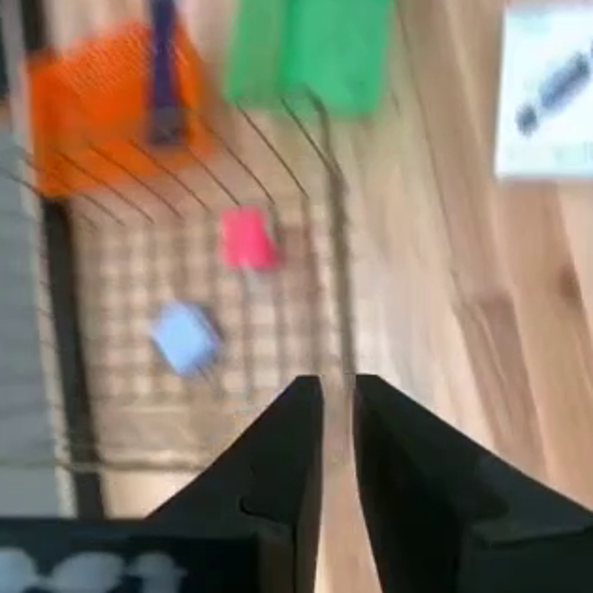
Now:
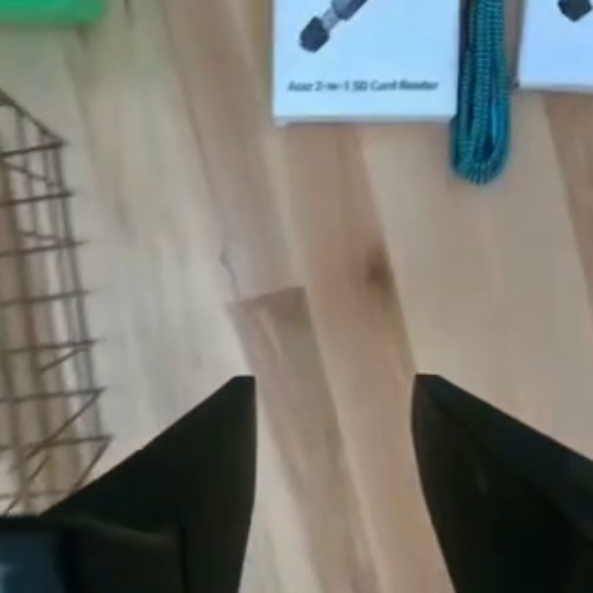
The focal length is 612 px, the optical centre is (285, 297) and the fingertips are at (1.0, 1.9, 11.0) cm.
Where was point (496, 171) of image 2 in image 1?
out of view
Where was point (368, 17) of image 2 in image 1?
[567, 106]
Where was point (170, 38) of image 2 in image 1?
[424, 124]
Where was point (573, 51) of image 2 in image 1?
out of view
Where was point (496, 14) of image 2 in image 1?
out of view
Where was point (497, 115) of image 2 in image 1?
out of view
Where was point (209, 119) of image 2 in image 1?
[448, 176]
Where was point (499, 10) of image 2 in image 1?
out of view
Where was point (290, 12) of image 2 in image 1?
[510, 103]
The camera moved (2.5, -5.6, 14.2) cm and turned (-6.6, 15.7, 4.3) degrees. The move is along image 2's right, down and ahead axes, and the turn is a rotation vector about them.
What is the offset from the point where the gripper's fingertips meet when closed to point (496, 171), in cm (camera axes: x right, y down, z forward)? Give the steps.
Same point in image 1: out of view, so can't triangulate
Depth by eye: about 27.8 cm
Right of the camera = (x - centre x) * depth / focal length = (496 - 285) * 27.8 / 612 = 9.6 cm
Down from the camera = (y - centre y) * depth / focal length = (171 - 297) * 27.8 / 612 = -5.7 cm
From the fingertips = (right, down, depth) - fingertips = (9.6, -5.7, 27.8) - (1.0, 1.9, 11.0) = (8.6, -7.6, 16.8) cm
Would closing now pinch that exact spot? no
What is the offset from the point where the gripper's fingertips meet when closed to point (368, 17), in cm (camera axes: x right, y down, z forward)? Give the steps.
Same point in image 1: (567, 106)
Lens distortion: small, but the shift is too small to rely on once the turn is undone
Depth by eye: about 27.5 cm
Right of the camera = (x - centre x) * depth / focal length = (368 - 285) * 27.5 / 612 = 3.7 cm
Down from the camera = (y - centre y) * depth / focal length = (17 - 297) * 27.5 / 612 = -12.6 cm
From the fingertips = (right, down, depth) - fingertips = (3.7, -12.6, 27.5) - (1.0, 1.9, 11.0) = (2.7, -14.5, 16.5) cm
Would closing now pinch that exact spot? no
